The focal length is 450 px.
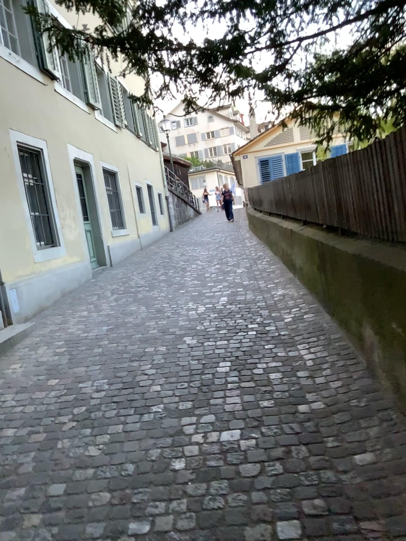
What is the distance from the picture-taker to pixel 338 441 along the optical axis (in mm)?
2250

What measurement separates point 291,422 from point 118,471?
959mm

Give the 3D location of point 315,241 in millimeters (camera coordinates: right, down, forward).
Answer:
(1071, -224, 4273)

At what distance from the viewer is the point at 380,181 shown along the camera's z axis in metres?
2.67

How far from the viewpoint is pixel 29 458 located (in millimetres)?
2439

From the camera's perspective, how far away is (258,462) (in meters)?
2.18

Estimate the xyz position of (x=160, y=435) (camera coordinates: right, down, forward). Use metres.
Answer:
(-0.23, 0.96, 2.54)

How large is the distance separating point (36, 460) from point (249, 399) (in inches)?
50.2

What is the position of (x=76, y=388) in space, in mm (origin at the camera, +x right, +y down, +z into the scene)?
(-919, 908, 3293)

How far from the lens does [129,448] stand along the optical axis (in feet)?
8.02

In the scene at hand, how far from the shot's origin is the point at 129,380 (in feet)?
11.0

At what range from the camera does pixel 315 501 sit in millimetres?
1877

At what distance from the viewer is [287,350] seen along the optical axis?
3.52 metres

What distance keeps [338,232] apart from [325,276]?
0.46 meters

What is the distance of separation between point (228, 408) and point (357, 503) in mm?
1043

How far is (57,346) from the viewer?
4.31m

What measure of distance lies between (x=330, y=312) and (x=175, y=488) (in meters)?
2.45

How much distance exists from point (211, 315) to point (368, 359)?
2177 millimetres
